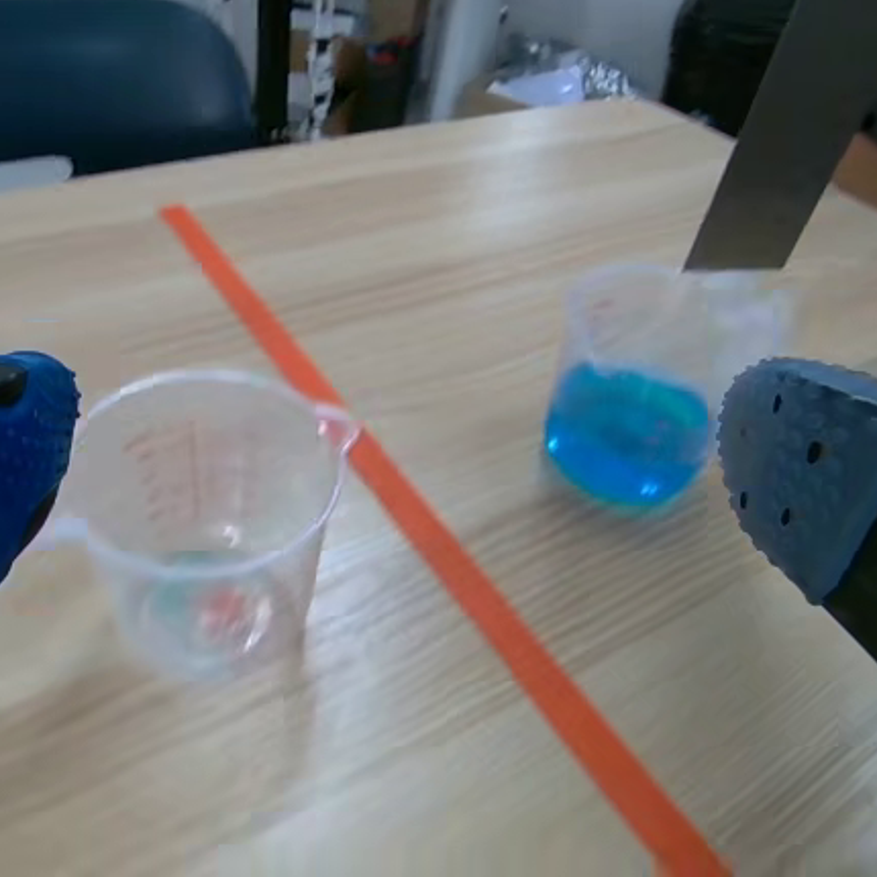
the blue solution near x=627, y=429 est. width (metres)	0.073
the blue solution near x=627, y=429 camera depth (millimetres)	357
